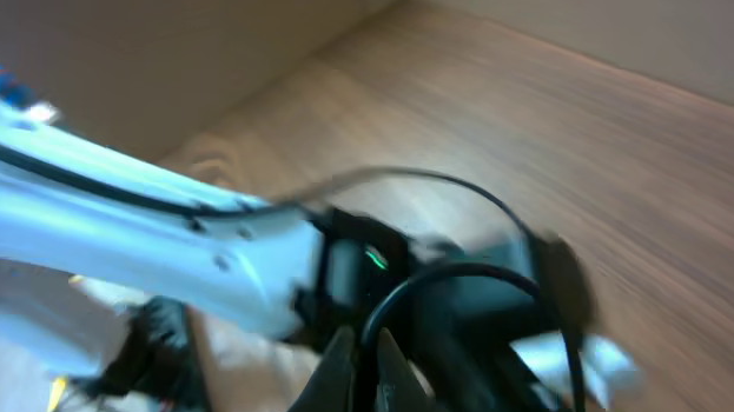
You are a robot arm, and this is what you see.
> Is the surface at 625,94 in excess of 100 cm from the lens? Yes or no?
no
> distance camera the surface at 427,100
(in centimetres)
I'd say 66.4 cm.
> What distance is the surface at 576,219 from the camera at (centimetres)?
45.0 cm.
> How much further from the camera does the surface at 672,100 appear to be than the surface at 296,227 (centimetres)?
Estimated 30.3 cm.
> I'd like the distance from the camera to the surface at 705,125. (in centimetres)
I'd estimate 46.4 cm.
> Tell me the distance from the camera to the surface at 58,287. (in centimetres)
Close to 29.6 cm.
